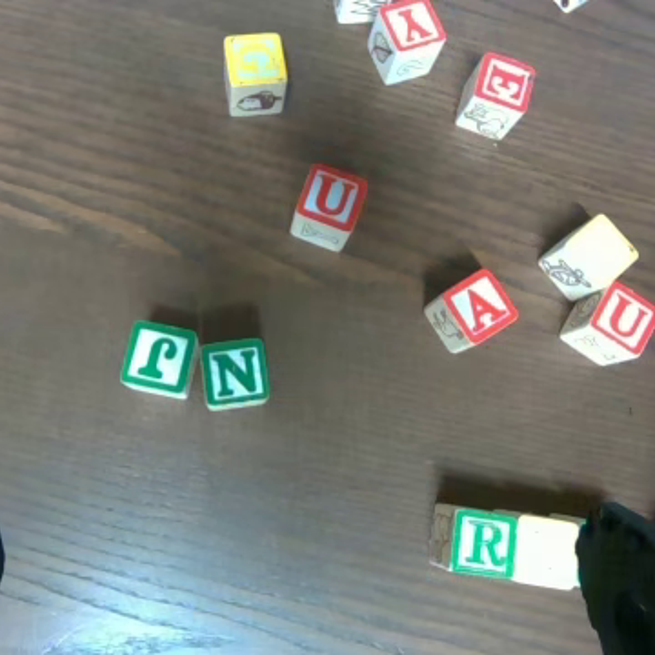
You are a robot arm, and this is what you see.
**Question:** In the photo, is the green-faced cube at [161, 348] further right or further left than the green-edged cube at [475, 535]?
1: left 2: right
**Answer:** 1: left

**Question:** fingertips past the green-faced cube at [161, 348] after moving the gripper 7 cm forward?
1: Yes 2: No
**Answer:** 2: No

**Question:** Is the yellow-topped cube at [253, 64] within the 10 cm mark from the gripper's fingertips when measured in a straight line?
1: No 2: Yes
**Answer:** 1: No

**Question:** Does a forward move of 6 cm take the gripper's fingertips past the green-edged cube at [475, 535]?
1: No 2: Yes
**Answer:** 1: No

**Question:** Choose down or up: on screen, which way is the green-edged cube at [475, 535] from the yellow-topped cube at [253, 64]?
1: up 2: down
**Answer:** 2: down

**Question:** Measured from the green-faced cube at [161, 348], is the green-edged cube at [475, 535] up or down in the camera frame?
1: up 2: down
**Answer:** 2: down

